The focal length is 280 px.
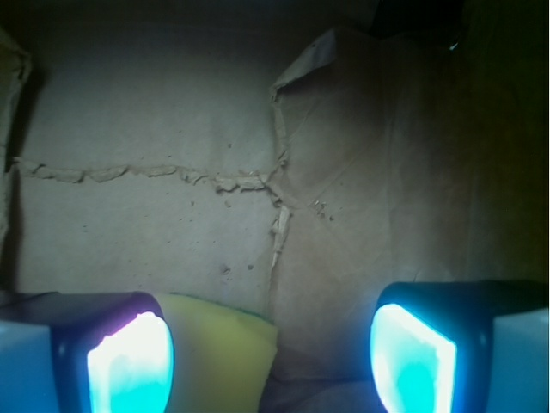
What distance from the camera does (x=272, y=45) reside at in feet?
0.405

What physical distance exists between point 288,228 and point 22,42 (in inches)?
5.48

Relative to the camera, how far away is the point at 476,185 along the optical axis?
0.103 metres

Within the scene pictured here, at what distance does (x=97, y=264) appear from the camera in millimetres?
109

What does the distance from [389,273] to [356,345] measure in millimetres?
36

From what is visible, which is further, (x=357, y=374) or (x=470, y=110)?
(x=357, y=374)

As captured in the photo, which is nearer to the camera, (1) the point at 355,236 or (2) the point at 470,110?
(2) the point at 470,110

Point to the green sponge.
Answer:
[226,348]

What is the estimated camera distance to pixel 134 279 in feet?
0.367

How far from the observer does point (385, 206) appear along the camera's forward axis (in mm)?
127

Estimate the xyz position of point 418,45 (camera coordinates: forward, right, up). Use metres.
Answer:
(0.111, 0.065, 0.068)

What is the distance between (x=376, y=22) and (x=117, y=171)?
0.414 ft

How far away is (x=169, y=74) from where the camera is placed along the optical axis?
11.9 centimetres

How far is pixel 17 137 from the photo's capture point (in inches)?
4.12

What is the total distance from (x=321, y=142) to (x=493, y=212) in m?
0.070

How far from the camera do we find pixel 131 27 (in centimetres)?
11.5

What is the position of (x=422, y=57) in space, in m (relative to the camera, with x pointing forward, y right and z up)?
(0.111, 0.066, 0.063)
